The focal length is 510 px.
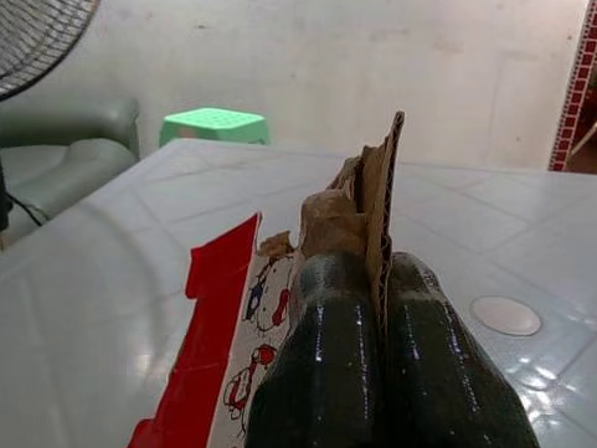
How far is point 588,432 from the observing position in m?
0.23

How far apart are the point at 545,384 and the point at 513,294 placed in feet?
0.33

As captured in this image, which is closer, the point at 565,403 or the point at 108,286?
the point at 565,403

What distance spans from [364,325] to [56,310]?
309 millimetres

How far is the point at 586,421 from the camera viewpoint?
0.24 metres

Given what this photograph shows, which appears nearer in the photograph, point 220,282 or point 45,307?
point 220,282

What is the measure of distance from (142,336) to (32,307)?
0.08 metres

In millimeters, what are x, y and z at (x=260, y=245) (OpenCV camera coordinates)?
(-13, 7, 169)

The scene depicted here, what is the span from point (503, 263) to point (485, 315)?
0.09 m

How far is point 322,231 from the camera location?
0.344 ft

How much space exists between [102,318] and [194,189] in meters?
0.25

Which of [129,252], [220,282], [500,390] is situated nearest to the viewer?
[500,390]

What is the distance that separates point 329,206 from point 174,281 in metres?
0.28

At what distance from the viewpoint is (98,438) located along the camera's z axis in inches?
9.12

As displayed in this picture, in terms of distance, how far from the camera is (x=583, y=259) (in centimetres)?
41.7

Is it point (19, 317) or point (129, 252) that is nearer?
point (19, 317)

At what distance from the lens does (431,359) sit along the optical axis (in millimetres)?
63

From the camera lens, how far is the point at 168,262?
39.4 centimetres

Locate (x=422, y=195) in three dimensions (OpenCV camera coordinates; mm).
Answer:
(139, -32, 559)

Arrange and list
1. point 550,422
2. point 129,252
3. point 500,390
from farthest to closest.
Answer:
point 129,252 → point 550,422 → point 500,390

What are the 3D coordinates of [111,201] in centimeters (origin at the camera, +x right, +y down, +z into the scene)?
(-18.2, -2.2, 50.5)

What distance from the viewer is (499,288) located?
36.7 cm

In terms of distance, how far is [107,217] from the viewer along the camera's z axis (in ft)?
1.54
